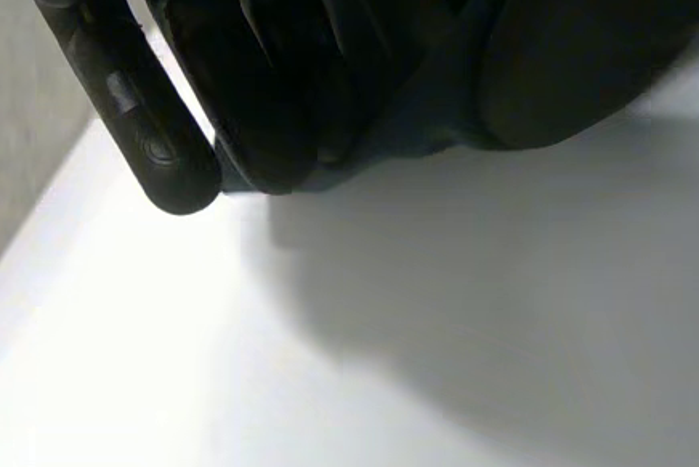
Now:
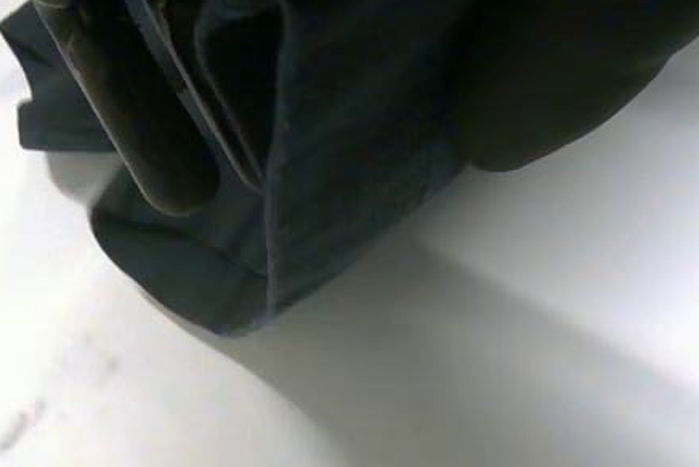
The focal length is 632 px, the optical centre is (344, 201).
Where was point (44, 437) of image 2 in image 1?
out of view
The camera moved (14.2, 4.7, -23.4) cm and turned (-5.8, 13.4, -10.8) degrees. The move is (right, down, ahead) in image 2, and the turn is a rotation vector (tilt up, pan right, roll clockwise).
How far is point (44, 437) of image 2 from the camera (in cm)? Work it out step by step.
Match in image 1: out of view, so can't triangulate
Depth ≈ 25.7 cm
